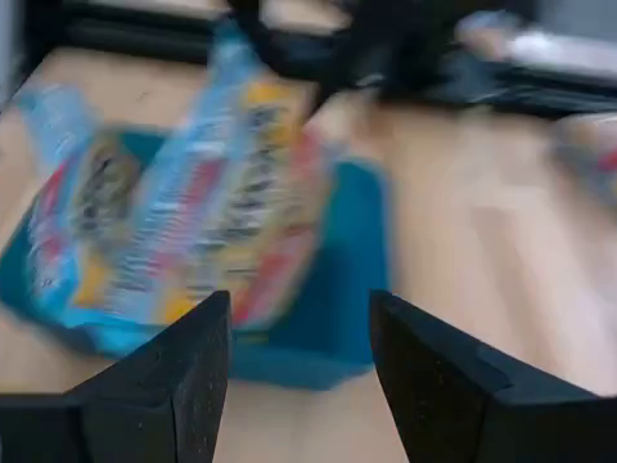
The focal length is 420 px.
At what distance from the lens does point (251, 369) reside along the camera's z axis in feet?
0.695

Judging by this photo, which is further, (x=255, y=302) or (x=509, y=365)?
(x=255, y=302)

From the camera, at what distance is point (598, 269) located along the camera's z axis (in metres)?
0.330

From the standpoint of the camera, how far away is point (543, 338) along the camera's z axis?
0.931ft

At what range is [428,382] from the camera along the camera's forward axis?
78 millimetres

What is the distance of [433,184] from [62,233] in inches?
11.18

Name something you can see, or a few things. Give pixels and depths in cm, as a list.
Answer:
- blue packet (166, 220): 18.0 cm

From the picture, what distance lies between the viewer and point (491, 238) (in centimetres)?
33.2

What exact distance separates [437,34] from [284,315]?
0.294 m

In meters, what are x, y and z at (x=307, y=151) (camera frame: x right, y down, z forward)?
(-0.001, -0.037, 0.193)

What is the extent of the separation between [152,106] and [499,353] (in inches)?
14.05

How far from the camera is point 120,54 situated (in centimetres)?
39.7

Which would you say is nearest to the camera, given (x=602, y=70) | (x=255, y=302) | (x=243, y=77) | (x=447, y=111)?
(x=243, y=77)

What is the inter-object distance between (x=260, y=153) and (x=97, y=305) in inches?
3.93

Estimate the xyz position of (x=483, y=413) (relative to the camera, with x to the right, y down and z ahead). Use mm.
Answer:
(25, 26, 63)

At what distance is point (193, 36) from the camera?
1.350 feet

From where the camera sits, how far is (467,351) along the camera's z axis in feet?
0.243

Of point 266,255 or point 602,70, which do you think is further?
point 602,70
